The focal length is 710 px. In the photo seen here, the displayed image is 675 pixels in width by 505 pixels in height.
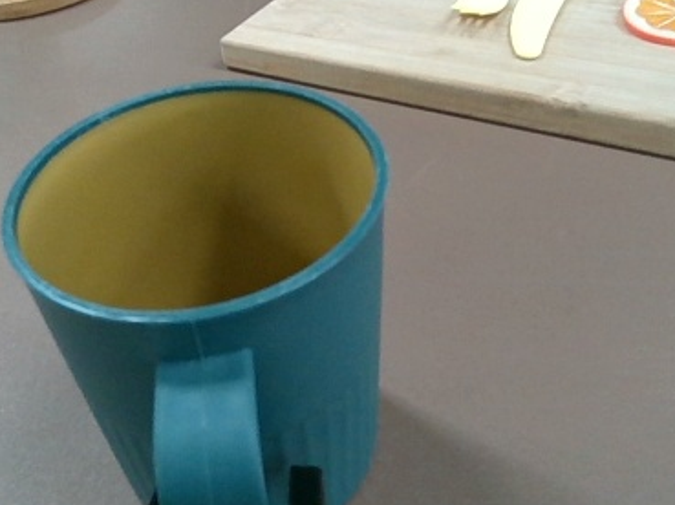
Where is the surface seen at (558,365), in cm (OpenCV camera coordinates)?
(7.0, 3.6, 23.0)

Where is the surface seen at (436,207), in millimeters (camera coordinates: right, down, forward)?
(40, -18, 295)

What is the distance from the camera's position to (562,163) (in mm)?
314

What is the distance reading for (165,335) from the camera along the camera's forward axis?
124 mm

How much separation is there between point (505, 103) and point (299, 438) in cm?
22.8

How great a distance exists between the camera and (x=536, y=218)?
286 millimetres

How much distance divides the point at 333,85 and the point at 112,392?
26.4cm

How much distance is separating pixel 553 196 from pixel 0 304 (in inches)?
8.79

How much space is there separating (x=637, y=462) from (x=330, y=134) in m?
0.126

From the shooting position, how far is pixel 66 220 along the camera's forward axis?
0.534 feet

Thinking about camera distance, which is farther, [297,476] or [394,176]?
[394,176]

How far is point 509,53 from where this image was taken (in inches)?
14.01

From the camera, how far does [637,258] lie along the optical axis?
266mm

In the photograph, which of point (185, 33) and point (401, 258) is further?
point (185, 33)

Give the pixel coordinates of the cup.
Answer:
(207, 295)

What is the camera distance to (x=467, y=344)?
238 millimetres

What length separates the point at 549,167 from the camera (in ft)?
1.023

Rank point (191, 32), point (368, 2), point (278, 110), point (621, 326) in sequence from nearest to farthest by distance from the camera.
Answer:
point (278, 110), point (621, 326), point (368, 2), point (191, 32)
